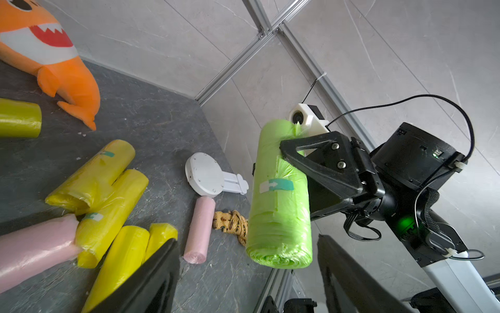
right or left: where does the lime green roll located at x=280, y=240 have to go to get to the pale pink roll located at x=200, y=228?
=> left
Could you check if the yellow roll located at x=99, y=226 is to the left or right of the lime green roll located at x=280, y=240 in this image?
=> left
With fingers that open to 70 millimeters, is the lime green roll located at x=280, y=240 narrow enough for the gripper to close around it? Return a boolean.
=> True
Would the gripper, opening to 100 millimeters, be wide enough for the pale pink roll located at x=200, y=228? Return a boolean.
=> True
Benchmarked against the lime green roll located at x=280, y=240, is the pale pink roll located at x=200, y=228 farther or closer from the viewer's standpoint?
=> farther
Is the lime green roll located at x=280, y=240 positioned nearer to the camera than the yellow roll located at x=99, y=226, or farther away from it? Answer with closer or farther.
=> closer
